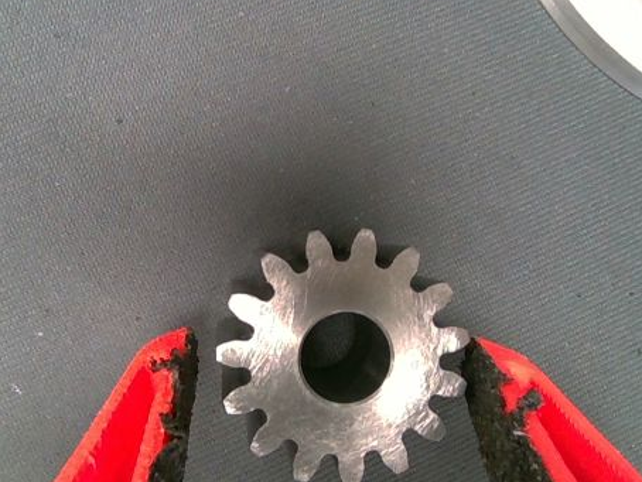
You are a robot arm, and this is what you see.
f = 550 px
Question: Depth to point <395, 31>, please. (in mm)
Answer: About 115 mm.

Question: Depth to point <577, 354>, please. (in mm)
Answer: About 122 mm.

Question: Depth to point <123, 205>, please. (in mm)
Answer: About 106 mm.

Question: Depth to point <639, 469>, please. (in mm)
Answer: About 125 mm.

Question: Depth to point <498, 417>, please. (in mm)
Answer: About 83 mm.

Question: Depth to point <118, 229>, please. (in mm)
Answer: About 105 mm.

